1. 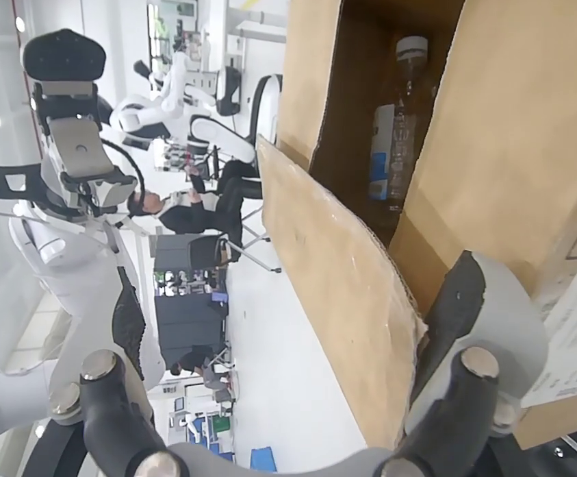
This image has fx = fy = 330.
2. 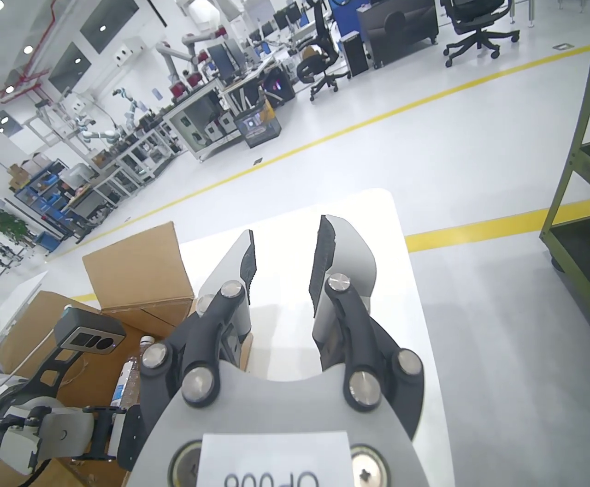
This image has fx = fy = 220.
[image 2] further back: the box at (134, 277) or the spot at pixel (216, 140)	spot at pixel (216, 140)
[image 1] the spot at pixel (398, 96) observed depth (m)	0.3
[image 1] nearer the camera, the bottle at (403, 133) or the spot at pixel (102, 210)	spot at pixel (102, 210)
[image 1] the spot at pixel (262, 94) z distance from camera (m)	2.2
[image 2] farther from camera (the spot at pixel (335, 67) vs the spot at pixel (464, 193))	spot at pixel (335, 67)
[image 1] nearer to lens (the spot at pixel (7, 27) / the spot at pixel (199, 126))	spot at pixel (199, 126)
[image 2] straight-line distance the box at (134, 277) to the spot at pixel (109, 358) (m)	0.2
